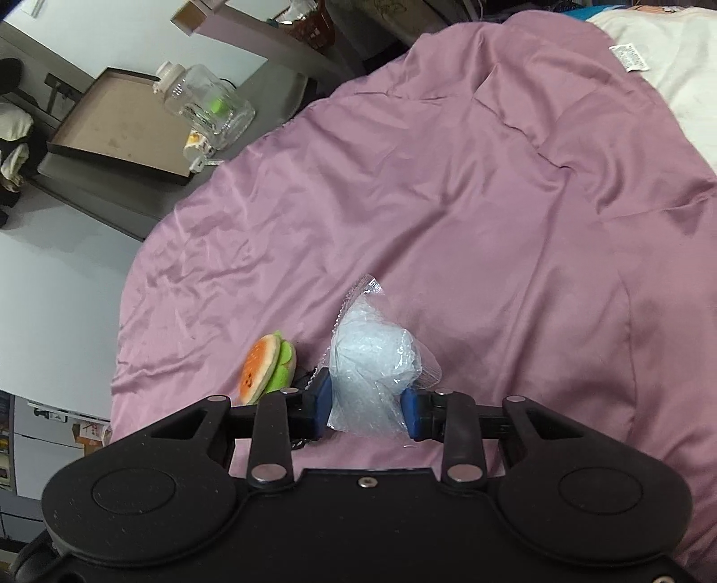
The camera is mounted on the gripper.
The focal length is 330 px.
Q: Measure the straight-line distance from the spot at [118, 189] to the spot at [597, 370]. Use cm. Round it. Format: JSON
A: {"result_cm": 85}
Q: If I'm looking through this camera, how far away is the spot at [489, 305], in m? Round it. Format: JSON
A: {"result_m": 0.19}
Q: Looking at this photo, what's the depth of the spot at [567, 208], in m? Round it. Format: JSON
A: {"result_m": 0.17}
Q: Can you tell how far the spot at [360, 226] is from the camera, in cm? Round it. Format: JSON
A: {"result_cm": 25}
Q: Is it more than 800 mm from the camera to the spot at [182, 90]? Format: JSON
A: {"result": false}
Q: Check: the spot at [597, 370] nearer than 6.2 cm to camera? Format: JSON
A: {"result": false}
